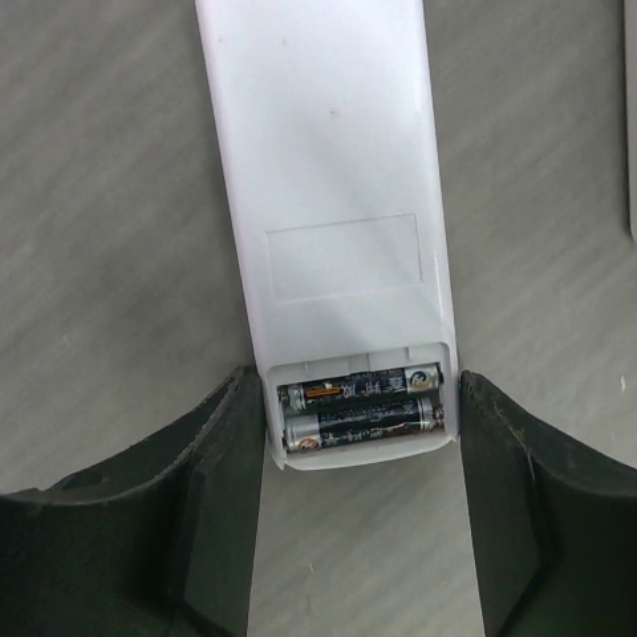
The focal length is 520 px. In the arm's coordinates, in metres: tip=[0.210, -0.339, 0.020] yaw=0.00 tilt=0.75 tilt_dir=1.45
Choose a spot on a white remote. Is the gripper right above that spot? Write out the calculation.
White remote: pixel (336, 173)
Going straight down, the gripper lands at: (365, 385)
Offset right in the image ≈ -0.008 m
Offset up in the image ≈ 0.056 m
Image right, in the arm's axes = (cos(yaw), sin(yaw)) = (cos(0.00), sin(0.00)) = (1.000, 0.000)
Image up, in the arm's axes = (-sin(yaw), cos(yaw)) = (0.000, 1.000)
Move = offset right × image right + offset up × image up = -0.008 × (1.000, 0.000) + 0.056 × (0.000, 1.000) = (-0.008, 0.056) m
Target = tip + move = (0.210, -0.339) + (-0.008, 0.056) = (0.202, -0.283) m
Length of the move = √((-0.008)² + 0.056²) = 0.057 m
Lined up (within 0.02 m)? 0.057 ≥ 0.02, so no
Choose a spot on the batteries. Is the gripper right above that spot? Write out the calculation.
Batteries: pixel (356, 425)
Going straight down, the gripper lands at: (365, 385)
Offset right in the image ≈ -0.003 m
Offset up in the image ≈ -0.008 m
Image right, in the arm's axes = (cos(yaw), sin(yaw)) = (cos(0.00), sin(0.00)) = (1.000, 0.000)
Image up, in the arm's axes = (-sin(yaw), cos(yaw)) = (0.000, 1.000)
Move = offset right × image right + offset up × image up = -0.003 × (1.000, 0.000) + (-0.008) × (0.000, 1.000) = (-0.003, -0.008) m
Target = tip + move = (0.210, -0.339) + (-0.003, -0.008) = (0.207, -0.347) m
Length of the move = √((-0.003)² + (-0.008)²) = 0.009 m
Lined up (within 0.02 m)? 0.009 < 0.02, so yes
